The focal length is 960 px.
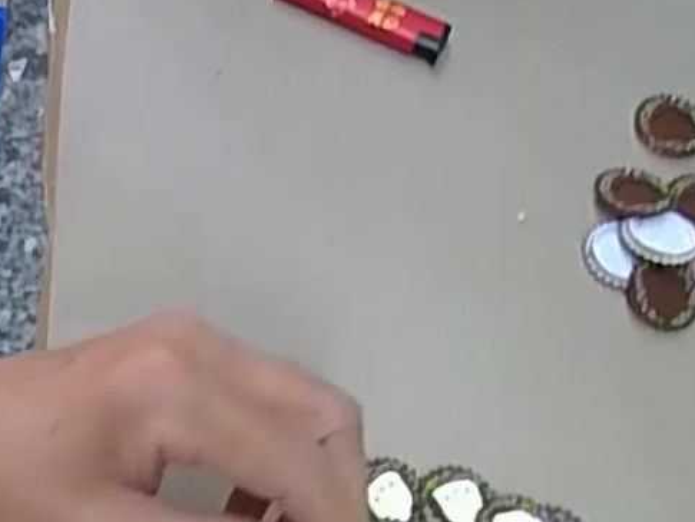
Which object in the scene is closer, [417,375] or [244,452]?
[244,452]

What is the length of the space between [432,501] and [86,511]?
0.13 metres

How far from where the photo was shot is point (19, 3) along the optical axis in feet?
1.34

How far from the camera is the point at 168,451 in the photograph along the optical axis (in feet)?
0.73

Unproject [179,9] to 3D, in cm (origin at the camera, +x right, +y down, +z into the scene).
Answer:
(-7.2, -10.6, 40.9)

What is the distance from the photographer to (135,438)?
221 millimetres

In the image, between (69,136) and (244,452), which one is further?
(69,136)

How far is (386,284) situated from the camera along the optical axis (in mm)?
422

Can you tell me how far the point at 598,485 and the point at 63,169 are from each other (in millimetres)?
265

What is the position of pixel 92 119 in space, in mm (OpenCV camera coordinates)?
(-102, -56, 377)

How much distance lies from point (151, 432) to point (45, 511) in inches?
1.29

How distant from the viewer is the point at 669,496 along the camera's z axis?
1.396 feet

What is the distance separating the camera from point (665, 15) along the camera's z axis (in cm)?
46.8

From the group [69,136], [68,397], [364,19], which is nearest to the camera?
[68,397]

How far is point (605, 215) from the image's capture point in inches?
15.39

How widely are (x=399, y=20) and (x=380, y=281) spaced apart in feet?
0.36

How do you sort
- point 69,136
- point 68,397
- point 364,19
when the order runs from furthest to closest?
point 364,19
point 69,136
point 68,397

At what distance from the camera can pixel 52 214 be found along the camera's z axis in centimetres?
36.1

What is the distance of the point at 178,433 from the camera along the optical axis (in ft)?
0.73

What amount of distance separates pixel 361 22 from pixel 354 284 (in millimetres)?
110

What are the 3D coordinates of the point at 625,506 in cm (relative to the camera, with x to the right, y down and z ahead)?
(11.9, 10.7, 42.6)

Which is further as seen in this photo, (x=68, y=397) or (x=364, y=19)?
(x=364, y=19)

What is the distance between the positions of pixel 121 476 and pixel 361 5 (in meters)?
0.25
